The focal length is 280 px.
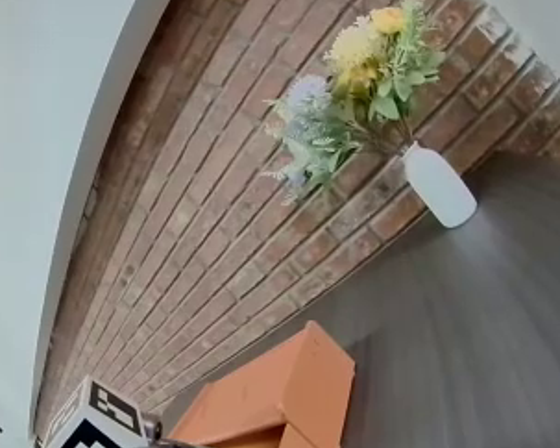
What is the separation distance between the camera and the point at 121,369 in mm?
989

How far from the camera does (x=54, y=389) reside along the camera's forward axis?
1.352 meters

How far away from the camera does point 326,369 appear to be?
281mm

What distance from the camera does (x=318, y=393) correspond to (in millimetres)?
248

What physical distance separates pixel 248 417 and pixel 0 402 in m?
4.415

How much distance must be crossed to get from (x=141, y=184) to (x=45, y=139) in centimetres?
30.2

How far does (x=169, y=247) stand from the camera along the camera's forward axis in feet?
2.462

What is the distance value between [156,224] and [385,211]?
566mm

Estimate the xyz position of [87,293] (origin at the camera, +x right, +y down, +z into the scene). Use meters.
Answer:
(-0.750, 0.241, 0.909)

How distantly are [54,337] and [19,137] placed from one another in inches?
44.40

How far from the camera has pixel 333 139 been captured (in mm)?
404

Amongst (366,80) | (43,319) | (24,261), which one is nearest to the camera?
(366,80)

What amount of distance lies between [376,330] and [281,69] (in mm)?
503

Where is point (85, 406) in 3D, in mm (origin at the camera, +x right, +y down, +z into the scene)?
(-124, 117, 127)

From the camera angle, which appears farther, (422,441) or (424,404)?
(424,404)

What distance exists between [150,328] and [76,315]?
467 millimetres

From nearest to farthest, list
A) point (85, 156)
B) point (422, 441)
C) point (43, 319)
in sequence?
1. point (422, 441)
2. point (85, 156)
3. point (43, 319)

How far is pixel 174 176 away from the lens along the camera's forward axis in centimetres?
69.4

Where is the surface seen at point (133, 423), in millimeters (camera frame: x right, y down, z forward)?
(-105, 151, 157)

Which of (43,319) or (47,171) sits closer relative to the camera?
(47,171)

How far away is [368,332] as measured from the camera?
0.377 m

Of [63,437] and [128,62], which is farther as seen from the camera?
[128,62]

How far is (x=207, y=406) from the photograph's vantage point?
34.8 cm
